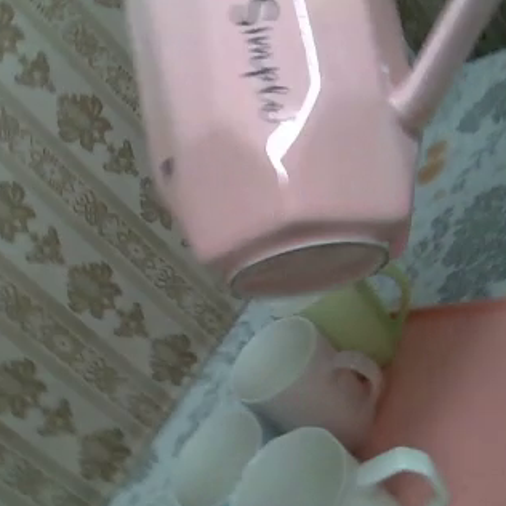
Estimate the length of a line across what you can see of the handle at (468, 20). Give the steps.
Real size: about 1.1 cm
Edge pixels: (444, 8), (483, 28)
Apparent size = sqrt((483 - 444)^2 + (28 - 8)^2) = 44 px
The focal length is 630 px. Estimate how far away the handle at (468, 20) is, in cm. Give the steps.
Distance from the camera = focal length * real size / apparent size = 630 * 1.1 / 44 = 15.8 cm
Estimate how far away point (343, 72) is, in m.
0.151
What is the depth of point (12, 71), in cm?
67.9
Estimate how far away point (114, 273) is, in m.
0.740
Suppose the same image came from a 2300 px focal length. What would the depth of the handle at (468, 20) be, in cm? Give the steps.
Distance from the camera = focal length * real size / apparent size = 2300 * 1.1 / 44 = 57.5 cm
